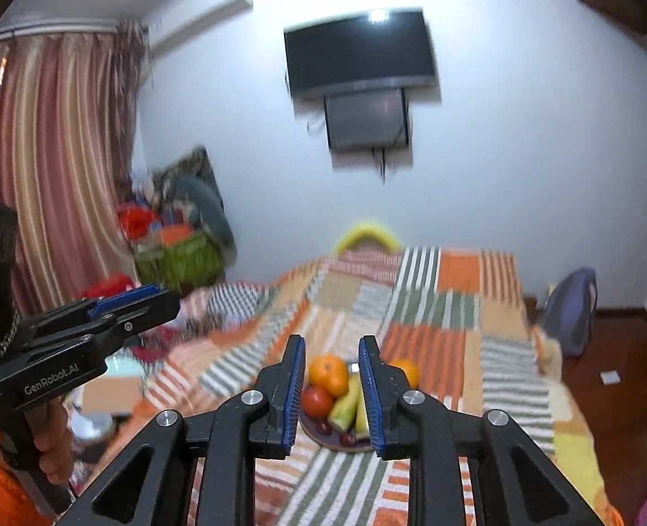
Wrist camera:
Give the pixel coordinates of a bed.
(428, 312)
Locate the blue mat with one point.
This photo doesn't show any blue mat.
